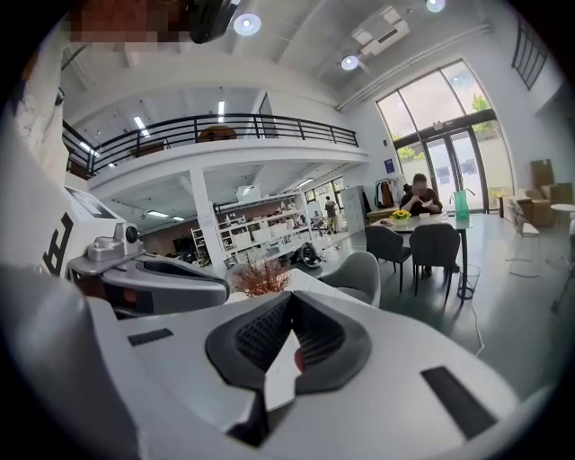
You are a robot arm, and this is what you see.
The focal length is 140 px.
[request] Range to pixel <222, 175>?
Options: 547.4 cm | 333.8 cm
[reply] 333.8 cm
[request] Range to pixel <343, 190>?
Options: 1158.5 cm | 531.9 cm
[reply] 531.9 cm
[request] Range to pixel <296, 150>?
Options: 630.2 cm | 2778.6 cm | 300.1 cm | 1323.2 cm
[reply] 300.1 cm
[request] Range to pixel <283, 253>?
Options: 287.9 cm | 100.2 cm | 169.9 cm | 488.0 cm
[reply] 287.9 cm
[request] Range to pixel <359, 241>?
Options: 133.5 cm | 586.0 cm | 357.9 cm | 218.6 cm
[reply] 357.9 cm
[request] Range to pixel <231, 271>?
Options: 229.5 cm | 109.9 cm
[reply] 109.9 cm
